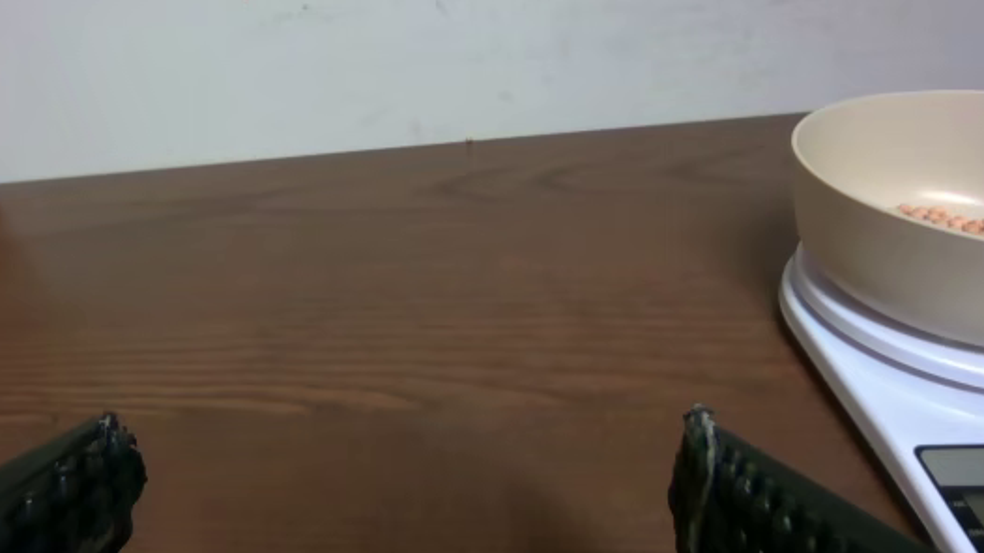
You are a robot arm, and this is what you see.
Q: What's the depth of the white scale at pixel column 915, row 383 in this frame, in cm? Spell it out.
A: twenty-six centimetres
Q: Where does the white scale sit laterally compared with the fingertips, in cm? Spell it out.
A: right twenty-two centimetres
